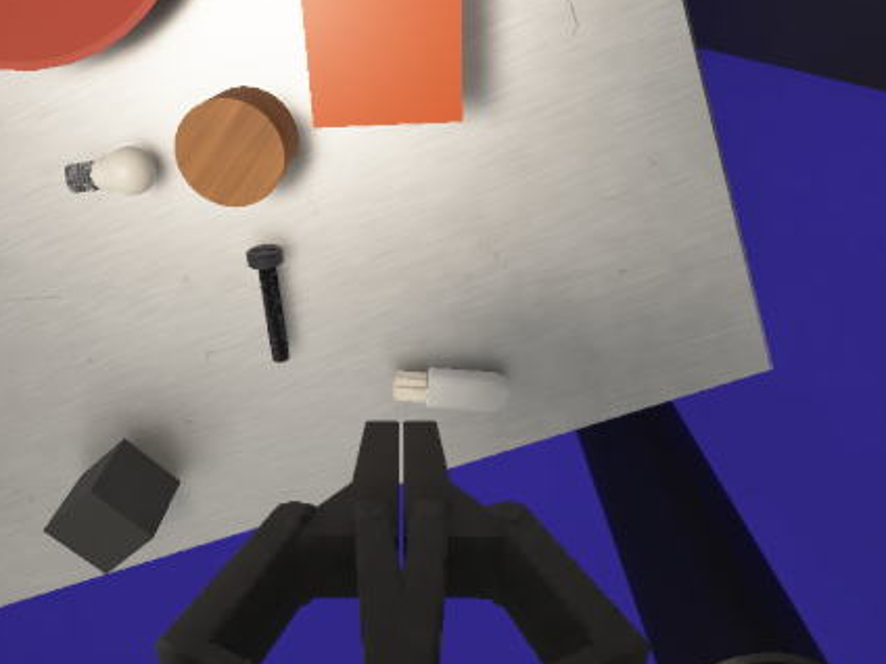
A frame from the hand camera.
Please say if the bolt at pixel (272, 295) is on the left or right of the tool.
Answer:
Left.
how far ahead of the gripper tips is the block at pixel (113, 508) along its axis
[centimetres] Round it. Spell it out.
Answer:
Nine centimetres.
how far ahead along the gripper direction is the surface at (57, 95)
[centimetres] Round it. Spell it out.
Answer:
Fourteen centimetres.
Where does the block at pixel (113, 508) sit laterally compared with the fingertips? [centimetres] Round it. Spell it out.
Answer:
Left: thirteen centimetres.
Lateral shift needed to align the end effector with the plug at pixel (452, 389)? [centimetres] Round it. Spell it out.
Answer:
Right: two centimetres.
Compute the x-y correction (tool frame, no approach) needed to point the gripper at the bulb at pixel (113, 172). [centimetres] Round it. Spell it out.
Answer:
Left: eleven centimetres and up: three centimetres.
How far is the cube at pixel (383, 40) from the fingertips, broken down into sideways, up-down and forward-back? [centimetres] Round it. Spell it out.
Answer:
Left: one centimetre, up: eight centimetres and forward: nine centimetres.
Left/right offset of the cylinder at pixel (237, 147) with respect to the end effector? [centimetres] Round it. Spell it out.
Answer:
Left: six centimetres.
